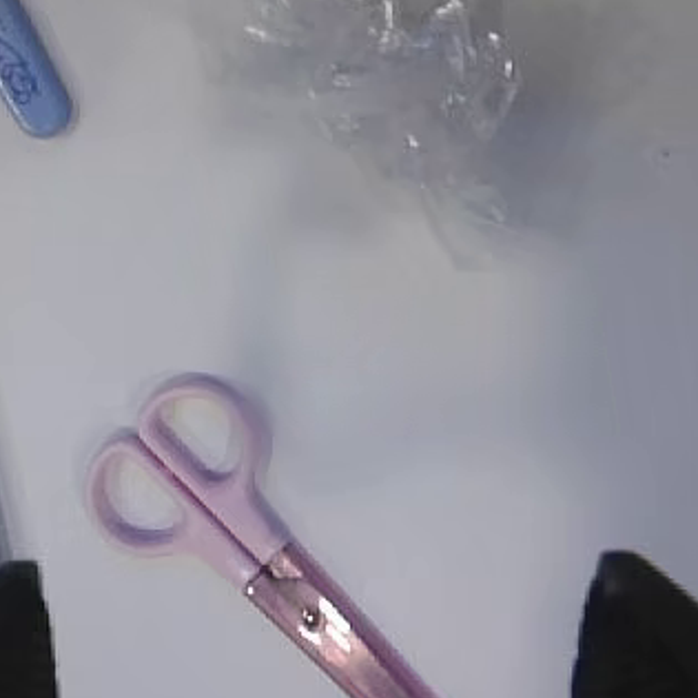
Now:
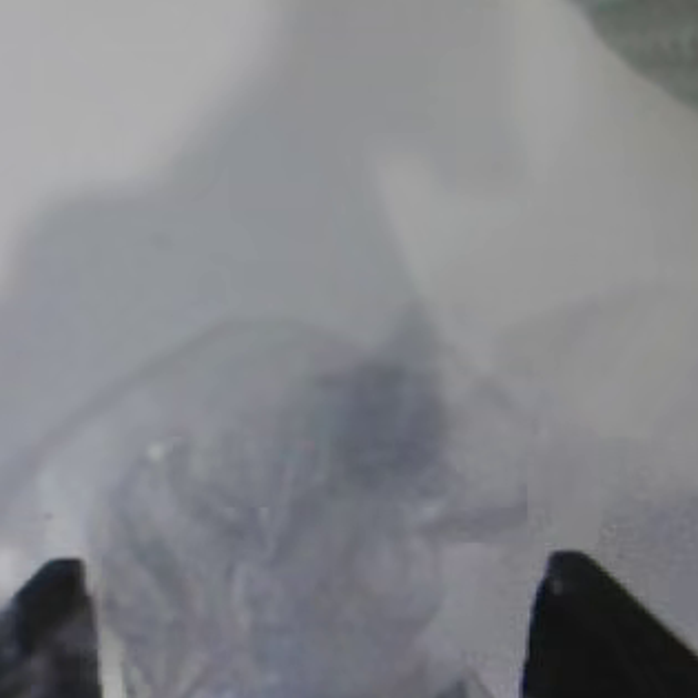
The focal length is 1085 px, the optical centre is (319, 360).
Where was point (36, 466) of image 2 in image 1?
[261, 92]
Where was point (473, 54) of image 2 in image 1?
out of view
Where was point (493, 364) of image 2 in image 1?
out of view
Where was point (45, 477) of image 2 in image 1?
[267, 96]
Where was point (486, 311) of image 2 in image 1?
out of view
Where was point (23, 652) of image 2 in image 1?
on the gripper
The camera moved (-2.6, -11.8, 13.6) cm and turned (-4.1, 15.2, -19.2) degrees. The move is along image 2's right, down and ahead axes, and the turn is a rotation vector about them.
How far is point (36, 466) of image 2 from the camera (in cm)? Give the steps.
Match in image 1: (261, 92)
Lens distortion: small
Corrected for the turn = (261, 92) rotated by (4.1, -15.2, 19.2) degrees = (76, -58)
Disparity in y = -58 - 466 = -524 px
Pixels from centre = -58 - 360 = -418 px
Depth = (focal length * move down - pixels from centre * move ahead) / disparity = (1085 * (-11.8) - (-418) * 13.6) / (-524) = (-12803 - (-5684.8)) / (-524) = -7118.2 / (-524) = 13.6 cm
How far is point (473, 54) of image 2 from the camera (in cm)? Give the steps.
Match in image 1: out of view, so can't triangulate
Estimated depth ≈ 13.4 cm
